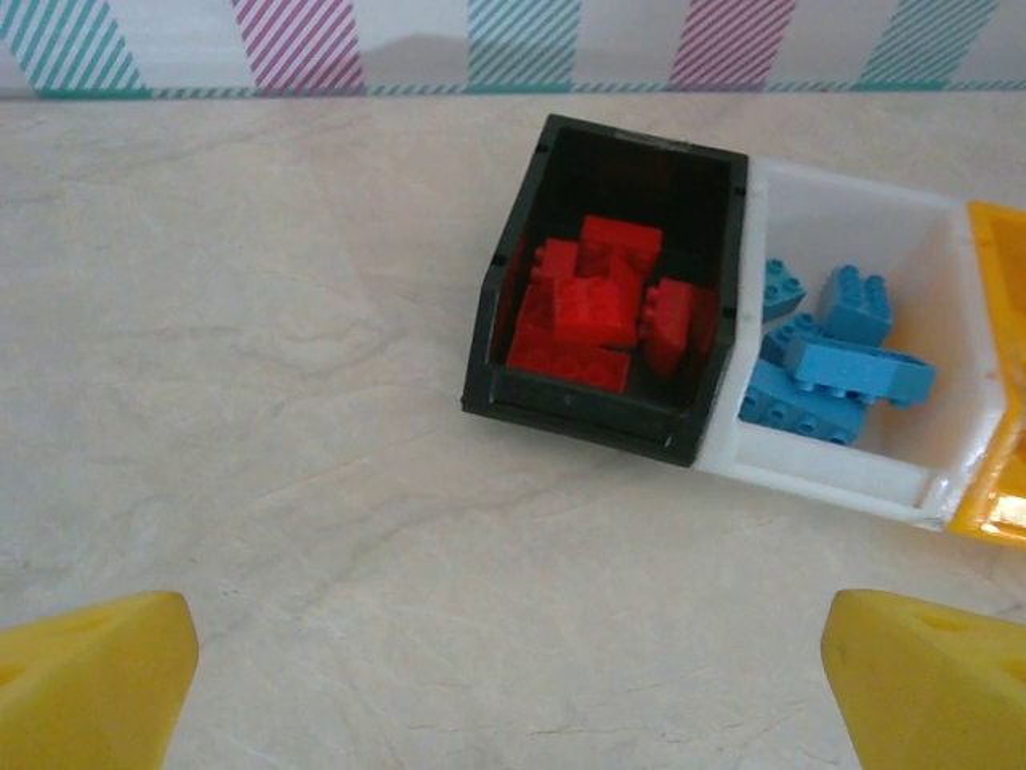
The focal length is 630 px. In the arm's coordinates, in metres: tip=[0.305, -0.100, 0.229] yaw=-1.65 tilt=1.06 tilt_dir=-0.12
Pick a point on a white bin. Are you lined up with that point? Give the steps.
White bin: at (819, 474)
Going straight down, the gripper lands at: (472, 752)
Offset right in the image ≈ 0.163 m
Offset up in the image ≈ 0.112 m
Image right, in the arm's axes = (cos(yaw), sin(yaw)) = (cos(-1.65), sin(-1.65)) = (-0.079, -0.997)
Image up, in the arm's axes = (-sin(yaw), cos(yaw)) = (0.997, -0.079)
Move = offset right · image right + offset up · image up = 0.163 · (-0.079, -0.997) + 0.112 · (0.997, -0.079) = (0.099, -0.171) m
New position = tip + move = (0.305, -0.100) + (0.099, -0.171) = (0.404, -0.271) m
Length of the move = √(0.099² + (-0.171)²) = 0.198 m
Lined up (within 0.02 m)? 0.198 ≥ 0.02, so no
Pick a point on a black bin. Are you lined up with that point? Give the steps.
Black bin: at (576, 419)
Going straight down, the gripper lands at: (472, 752)
Offset right in the image ≈ 0.048 m
Offset up in the image ≈ 0.143 m
Image right, in the arm's axes = (cos(yaw), sin(yaw)) = (cos(-1.65), sin(-1.65)) = (-0.079, -0.997)
Image up, in the arm's axes = (-sin(yaw), cos(yaw)) = (0.997, -0.079)
Move = offset right · image right + offset up · image up = 0.048 · (-0.079, -0.997) + 0.143 · (0.997, -0.079) = (0.139, -0.059) m
New position = tip + move = (0.305, -0.100) + (0.139, -0.059) = (0.444, -0.159) m
Length of the move = √(0.139² + (-0.059)²) = 0.151 m
Lined up (within 0.02 m)? 0.151 ≥ 0.02, so no
